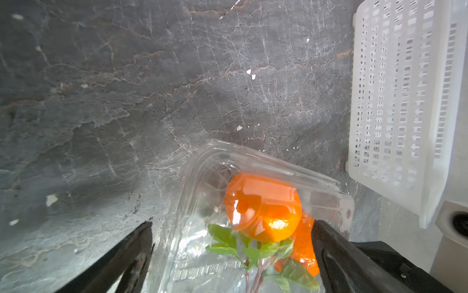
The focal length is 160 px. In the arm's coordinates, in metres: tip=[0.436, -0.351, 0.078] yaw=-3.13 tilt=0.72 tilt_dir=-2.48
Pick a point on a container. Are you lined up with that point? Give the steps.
Container: pixel (187, 269)
Spot straight below the gripper: (195, 199)
Gap right in the picture: about -0.007 m
Gap up in the picture: about -0.057 m
Picture right, in the arm's axes = (cos(yaw), sin(yaw)) = (cos(-3.13), sin(-3.13)) = (-1.000, -0.012)
Picture up, in the arm's axes = (-sin(yaw), cos(yaw)) = (0.012, -1.000)
Move = gap right * picture right + gap up * picture up = -0.007 * (-1.000, -0.012) + (-0.057) * (0.012, -1.000) = (0.006, 0.057) m
New position = tip + move = (0.436, -0.351) + (0.006, 0.057) = (0.442, -0.294) m
Distance to move = sqrt(0.006^2 + 0.057^2) = 0.057 m
Lined up (within 0.02 m)? 0.057 >= 0.02, so no
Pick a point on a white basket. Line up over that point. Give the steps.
White basket: pixel (410, 35)
Spot straight below the gripper: (195, 199)
Gap right in the picture: about 0.247 m
Gap up in the picture: about 0.165 m
Picture right, in the arm's axes = (cos(yaw), sin(yaw)) = (cos(-3.13), sin(-3.13)) = (-1.000, -0.012)
Picture up, in the arm's axes = (-sin(yaw), cos(yaw)) = (0.012, -1.000)
Move = gap right * picture right + gap up * picture up = 0.247 * (-1.000, -0.012) + 0.165 * (0.012, -1.000) = (-0.245, -0.168) m
New position = tip + move = (0.436, -0.351) + (-0.245, -0.168) = (0.191, -0.519) m
Distance to move = sqrt((-0.245)^2 + (-0.168)^2) = 0.297 m
Lined up to begin with (within 0.02 m)? 0.297 >= 0.02, so no
